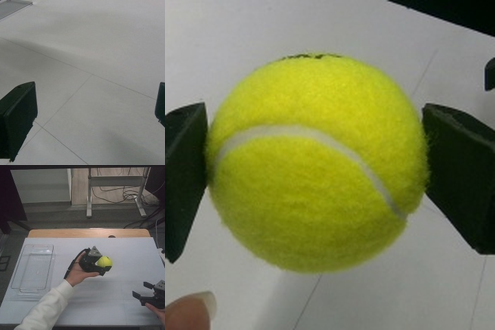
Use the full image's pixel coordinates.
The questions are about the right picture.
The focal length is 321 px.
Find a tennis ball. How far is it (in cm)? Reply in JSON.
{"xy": [315, 161], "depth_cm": 6.5}
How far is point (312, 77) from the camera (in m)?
0.072
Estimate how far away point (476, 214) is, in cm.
7.8
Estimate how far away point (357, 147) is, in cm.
6.6
